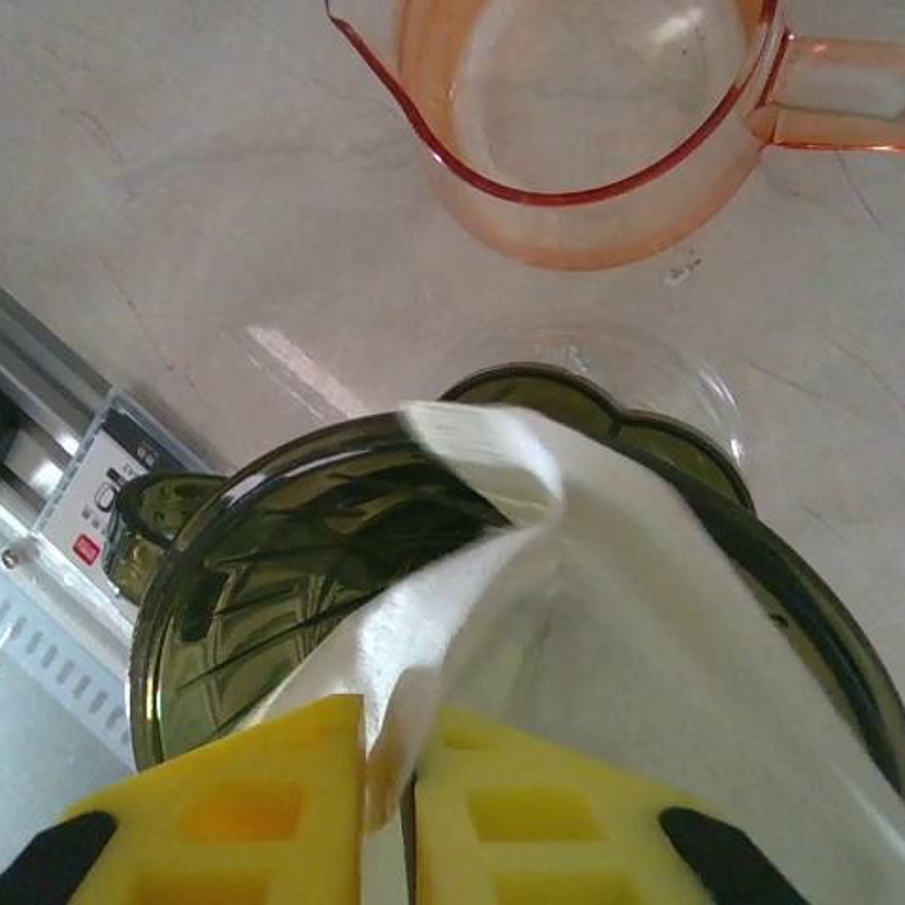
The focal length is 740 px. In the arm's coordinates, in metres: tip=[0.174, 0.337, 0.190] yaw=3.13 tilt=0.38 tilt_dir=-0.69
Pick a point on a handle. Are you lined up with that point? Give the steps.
Handle: at (839, 95)
Spot straight below the gripper: (533, 446)
Gap right in the image ≈ 0.067 m
Gap up in the image ≈ 0.091 m
Image right, in the arm's axes = (cos(yaw), sin(yaw)) = (cos(3.13), sin(3.13)) = (-1.000, 0.012)
Image up, in the arm's axes = (-sin(yaw), cos(yaw)) = (-0.012, -1.000)
Move = gap right × image right + gap up × image up = 0.067 × (-1.000, 0.012) + 0.091 × (-0.012, -1.000) = (-0.068, -0.090) m
Goal = tip + move = (0.174, 0.337) + (-0.068, -0.090) = (0.106, 0.247) m
Length of the move = √((-0.068)² + (-0.090)²) = 0.113 m
Lined up (within 0.02 m)? 0.113 ≥ 0.02, so no
